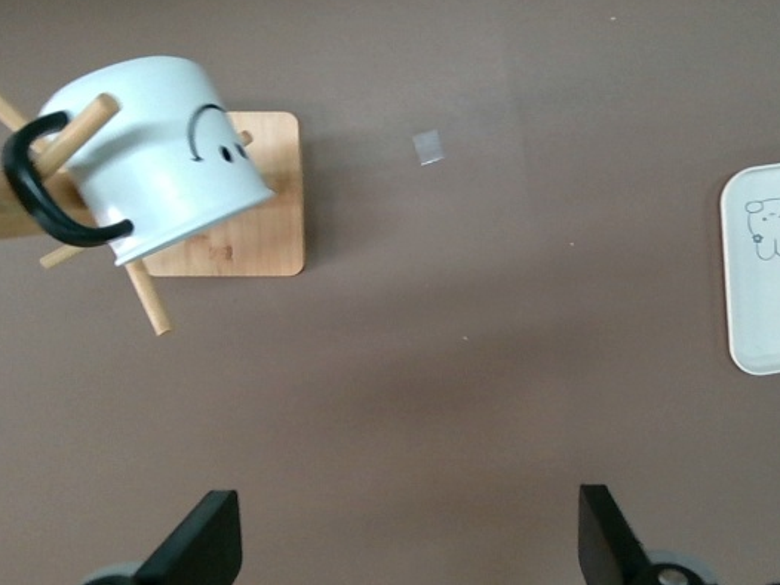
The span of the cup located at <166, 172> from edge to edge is 105 millimetres.
